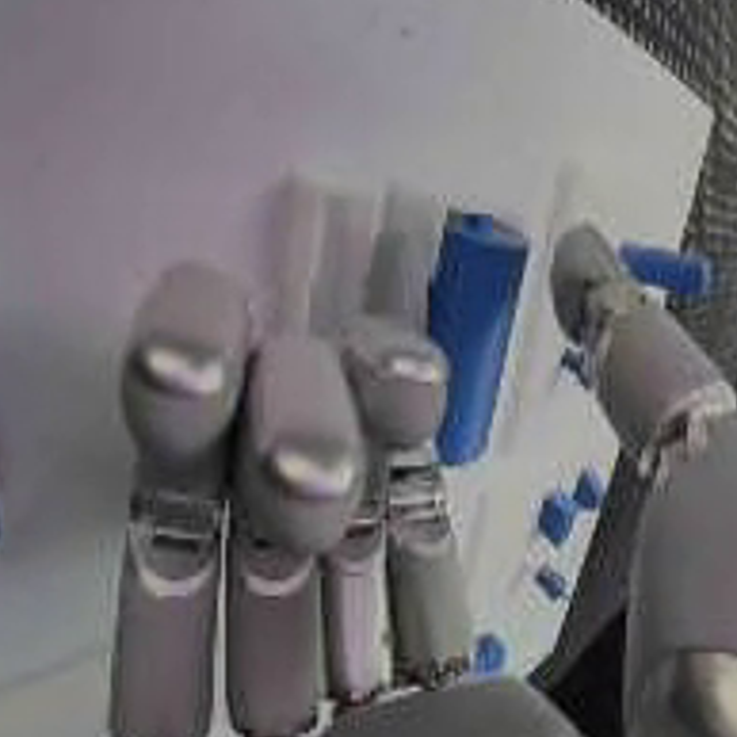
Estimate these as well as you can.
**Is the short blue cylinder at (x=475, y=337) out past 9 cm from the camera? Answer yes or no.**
Yes.

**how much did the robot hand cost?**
can't tell from the photo.

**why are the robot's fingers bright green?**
they aren't green, they're a greyish colour.

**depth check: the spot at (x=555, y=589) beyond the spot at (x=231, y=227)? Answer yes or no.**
Yes.

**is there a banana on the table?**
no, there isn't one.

